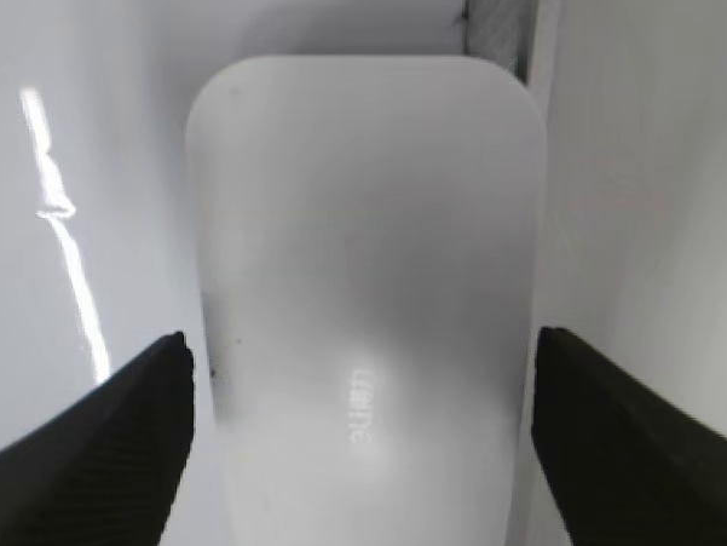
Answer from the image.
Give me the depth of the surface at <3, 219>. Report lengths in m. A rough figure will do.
0.16
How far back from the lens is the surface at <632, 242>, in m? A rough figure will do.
0.15
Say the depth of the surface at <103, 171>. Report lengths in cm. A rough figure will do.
15
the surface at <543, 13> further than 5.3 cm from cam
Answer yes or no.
Yes
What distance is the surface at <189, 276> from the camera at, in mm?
160
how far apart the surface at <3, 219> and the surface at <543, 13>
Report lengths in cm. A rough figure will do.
14
